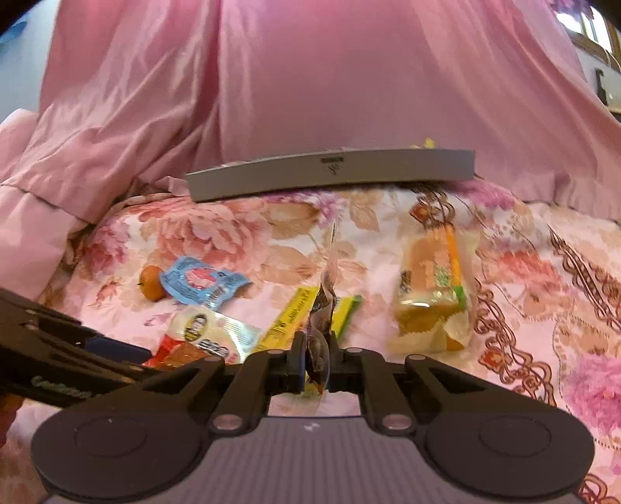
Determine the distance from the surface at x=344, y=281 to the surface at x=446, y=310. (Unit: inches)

The distance is about 4.7 in.

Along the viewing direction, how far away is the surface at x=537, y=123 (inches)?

About 15.4 in from the camera.

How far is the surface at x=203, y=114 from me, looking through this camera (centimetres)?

Roughly 48.8 cm from the viewpoint.

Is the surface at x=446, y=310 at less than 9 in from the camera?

yes

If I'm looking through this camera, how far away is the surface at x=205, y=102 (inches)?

Looks like 18.8 in.

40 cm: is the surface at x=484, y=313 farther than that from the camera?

no

